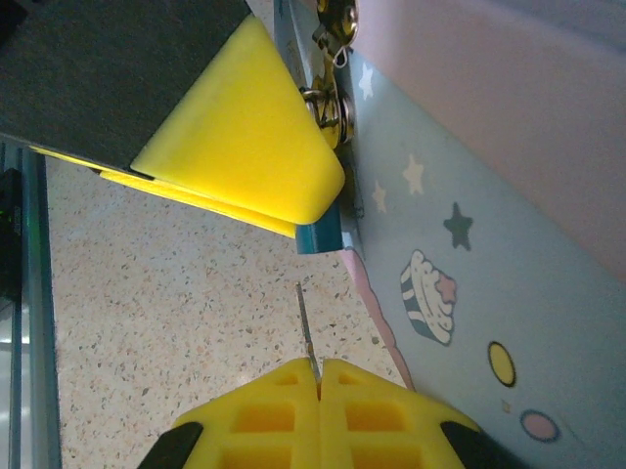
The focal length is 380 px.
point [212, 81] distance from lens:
6.8cm
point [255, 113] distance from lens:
7.2cm
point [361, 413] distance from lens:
7.2cm
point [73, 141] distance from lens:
6.6cm
